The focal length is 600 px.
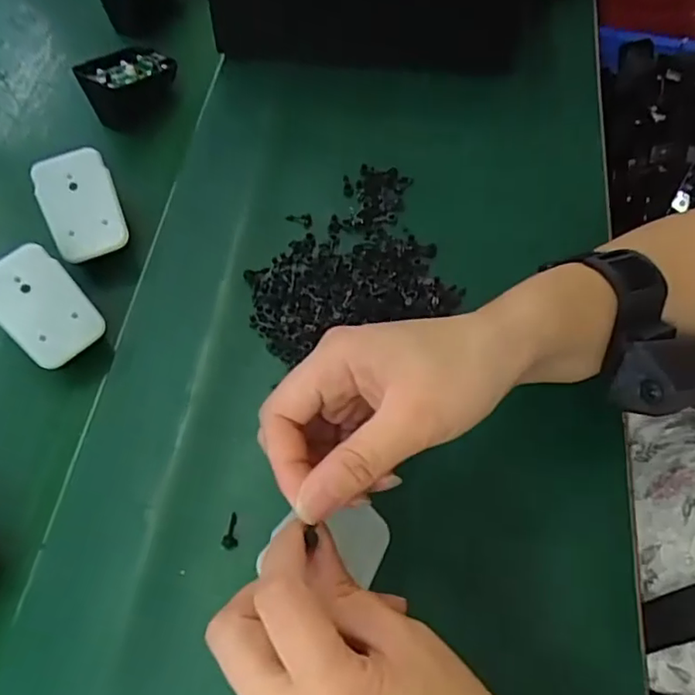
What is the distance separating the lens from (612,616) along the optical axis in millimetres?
288

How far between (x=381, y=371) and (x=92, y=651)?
20.3cm

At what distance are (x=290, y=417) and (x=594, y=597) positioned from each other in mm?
181

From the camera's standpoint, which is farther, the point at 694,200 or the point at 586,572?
the point at 694,200

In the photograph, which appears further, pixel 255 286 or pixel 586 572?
pixel 255 286

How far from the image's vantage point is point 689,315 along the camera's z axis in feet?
1.087

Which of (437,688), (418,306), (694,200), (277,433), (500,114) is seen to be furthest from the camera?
(694,200)

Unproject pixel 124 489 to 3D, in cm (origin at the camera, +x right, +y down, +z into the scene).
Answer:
(-12.6, 8.0, 33.5)

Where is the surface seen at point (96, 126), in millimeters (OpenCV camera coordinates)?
(-182, -160, 432)

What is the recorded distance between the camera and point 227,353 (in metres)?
0.344

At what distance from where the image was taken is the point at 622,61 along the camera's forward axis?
734 mm

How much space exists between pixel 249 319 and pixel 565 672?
248 millimetres

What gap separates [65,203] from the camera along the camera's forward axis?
364mm

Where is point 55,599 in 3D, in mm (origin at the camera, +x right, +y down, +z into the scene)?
(-148, 127, 301)

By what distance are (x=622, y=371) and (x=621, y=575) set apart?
0.102 m

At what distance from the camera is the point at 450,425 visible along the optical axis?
235 millimetres

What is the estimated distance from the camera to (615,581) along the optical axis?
11.45 inches

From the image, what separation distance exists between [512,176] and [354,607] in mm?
360

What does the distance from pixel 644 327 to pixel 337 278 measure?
17.6cm

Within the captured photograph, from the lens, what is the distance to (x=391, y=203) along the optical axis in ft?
1.320

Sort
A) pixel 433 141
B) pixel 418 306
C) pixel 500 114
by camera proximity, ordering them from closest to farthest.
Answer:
1. pixel 418 306
2. pixel 433 141
3. pixel 500 114

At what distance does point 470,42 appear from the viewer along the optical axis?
47.3cm

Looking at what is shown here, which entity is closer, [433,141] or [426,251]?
[426,251]
